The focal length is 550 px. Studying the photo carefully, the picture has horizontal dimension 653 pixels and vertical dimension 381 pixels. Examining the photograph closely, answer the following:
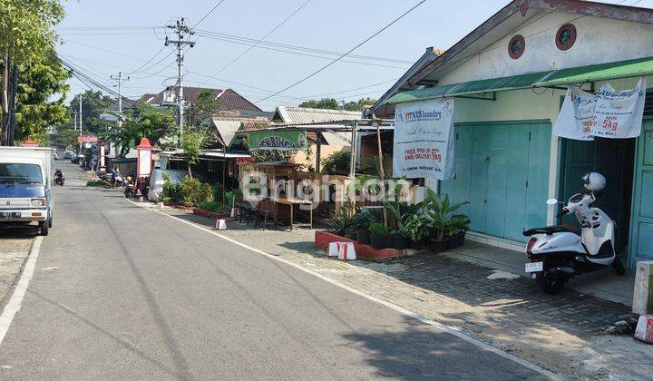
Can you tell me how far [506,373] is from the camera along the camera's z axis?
17.4ft

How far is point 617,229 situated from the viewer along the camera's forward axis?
9281 millimetres

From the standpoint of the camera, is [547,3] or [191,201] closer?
[547,3]

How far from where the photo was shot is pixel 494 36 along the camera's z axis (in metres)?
11.2

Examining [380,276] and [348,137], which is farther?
[348,137]

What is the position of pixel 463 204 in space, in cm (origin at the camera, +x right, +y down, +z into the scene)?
(295, 30, 1191)

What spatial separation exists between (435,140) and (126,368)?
7948 mm

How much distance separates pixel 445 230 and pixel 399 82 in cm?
949

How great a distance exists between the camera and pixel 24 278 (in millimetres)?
8930

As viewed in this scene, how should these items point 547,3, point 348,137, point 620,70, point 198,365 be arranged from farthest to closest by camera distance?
point 348,137, point 547,3, point 620,70, point 198,365

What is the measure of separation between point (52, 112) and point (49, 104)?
42cm

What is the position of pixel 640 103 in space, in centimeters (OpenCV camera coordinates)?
(437, -121, 771)

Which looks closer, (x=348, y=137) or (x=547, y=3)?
(x=547, y=3)

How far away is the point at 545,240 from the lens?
8047mm

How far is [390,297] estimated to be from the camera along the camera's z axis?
8344 millimetres

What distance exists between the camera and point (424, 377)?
5055 millimetres

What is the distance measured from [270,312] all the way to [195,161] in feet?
65.9

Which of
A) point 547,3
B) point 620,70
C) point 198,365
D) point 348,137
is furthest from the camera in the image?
point 348,137

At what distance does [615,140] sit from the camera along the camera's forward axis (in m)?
10.4

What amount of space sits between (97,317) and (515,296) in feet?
19.1

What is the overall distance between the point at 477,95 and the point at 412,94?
4.49 feet

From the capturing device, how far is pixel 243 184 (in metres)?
19.7

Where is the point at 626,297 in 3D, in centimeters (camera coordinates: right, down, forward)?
(420, 151, 776)
